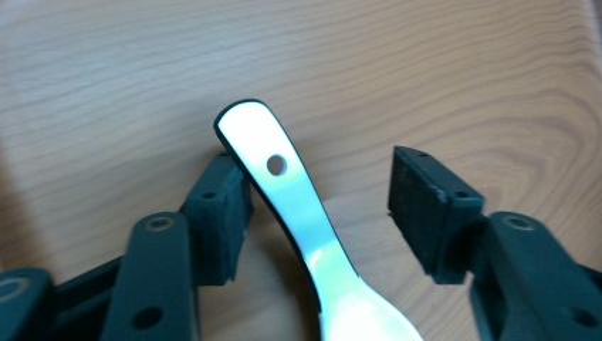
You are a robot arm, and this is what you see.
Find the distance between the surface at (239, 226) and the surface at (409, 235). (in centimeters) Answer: 5.1 centimeters
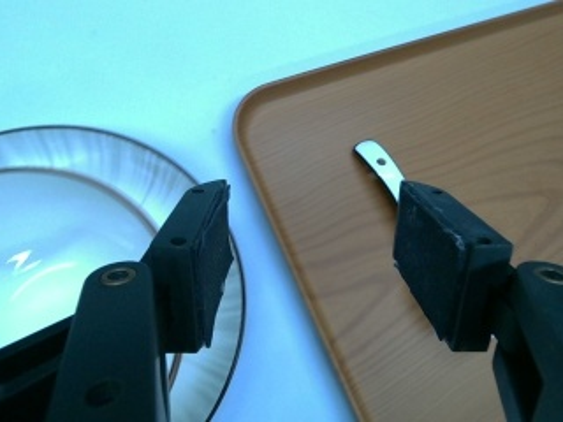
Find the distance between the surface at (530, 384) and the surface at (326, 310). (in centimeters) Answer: 15.5 centimeters
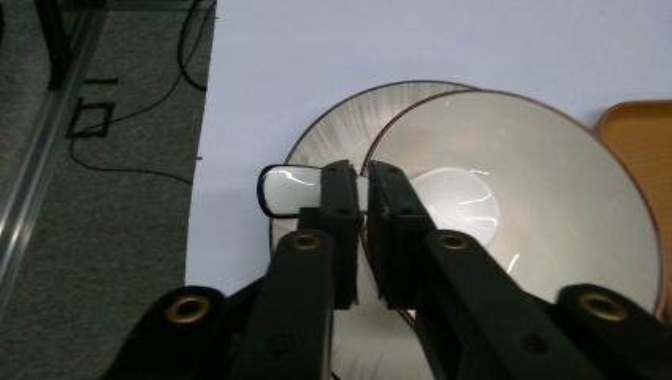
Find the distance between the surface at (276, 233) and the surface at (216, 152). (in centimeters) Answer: 8.4 centimeters
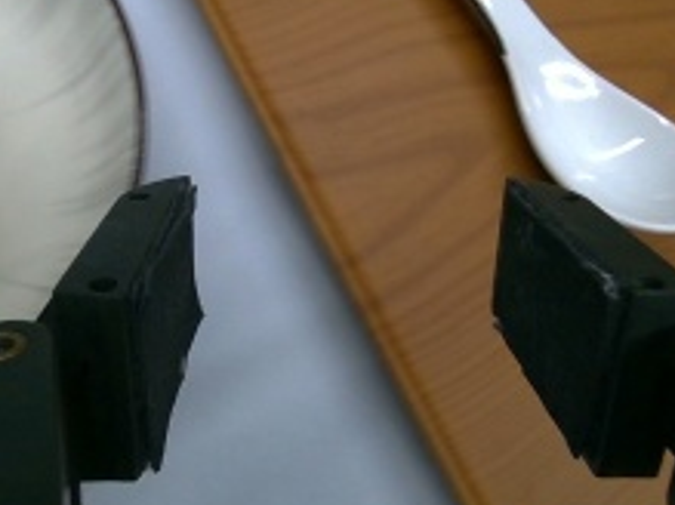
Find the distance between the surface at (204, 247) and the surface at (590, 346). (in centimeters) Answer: 10.4 centimeters
